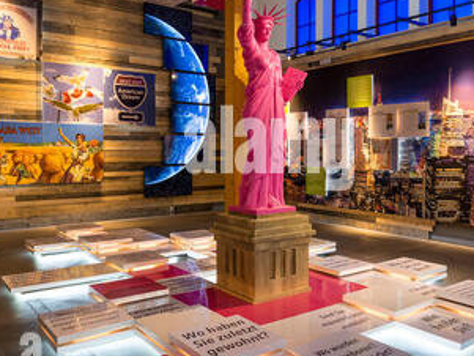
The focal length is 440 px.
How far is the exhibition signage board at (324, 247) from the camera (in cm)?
511.9
